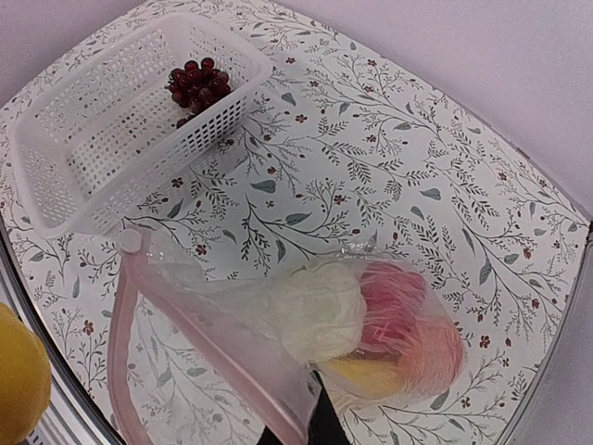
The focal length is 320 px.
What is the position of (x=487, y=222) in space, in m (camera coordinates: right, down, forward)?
(0.268, 0.002, 0.390)

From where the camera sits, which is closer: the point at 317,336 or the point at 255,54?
the point at 317,336

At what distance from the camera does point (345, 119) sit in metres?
0.454

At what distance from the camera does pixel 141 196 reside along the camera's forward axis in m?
0.372

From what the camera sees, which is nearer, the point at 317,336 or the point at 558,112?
the point at 317,336

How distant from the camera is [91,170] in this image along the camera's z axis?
1.360ft

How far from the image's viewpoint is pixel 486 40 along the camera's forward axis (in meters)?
0.371

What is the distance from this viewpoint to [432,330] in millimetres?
280

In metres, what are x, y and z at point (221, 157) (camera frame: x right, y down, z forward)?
(-0.105, -0.087, 0.423)

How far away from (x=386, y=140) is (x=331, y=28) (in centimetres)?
30.1

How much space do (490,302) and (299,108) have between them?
387 mm

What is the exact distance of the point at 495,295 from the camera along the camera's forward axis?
0.349 meters

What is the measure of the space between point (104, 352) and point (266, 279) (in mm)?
225

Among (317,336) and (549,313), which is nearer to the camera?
(317,336)

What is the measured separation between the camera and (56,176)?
385 mm

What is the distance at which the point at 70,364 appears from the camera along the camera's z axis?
0.990ft

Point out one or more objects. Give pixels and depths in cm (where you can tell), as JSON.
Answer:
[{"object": "bag", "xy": [233, 324]}, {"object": "zipper", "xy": [208, 348]}, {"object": "white cauliflower", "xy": [320, 307], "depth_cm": 25.5}]

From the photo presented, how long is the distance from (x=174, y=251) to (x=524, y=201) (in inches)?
20.15
